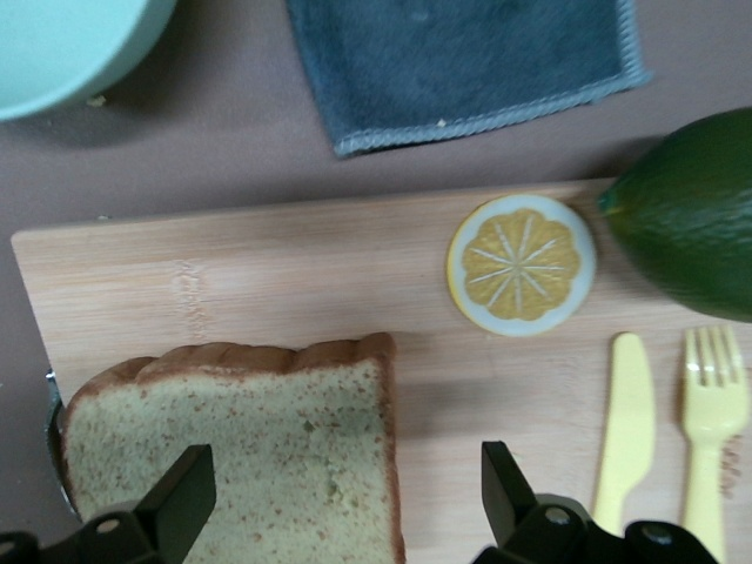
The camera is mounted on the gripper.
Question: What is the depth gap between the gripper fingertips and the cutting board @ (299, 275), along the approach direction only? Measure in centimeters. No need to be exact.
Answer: 3 cm

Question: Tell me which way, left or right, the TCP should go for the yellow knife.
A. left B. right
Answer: B

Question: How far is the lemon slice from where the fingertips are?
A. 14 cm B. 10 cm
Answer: B

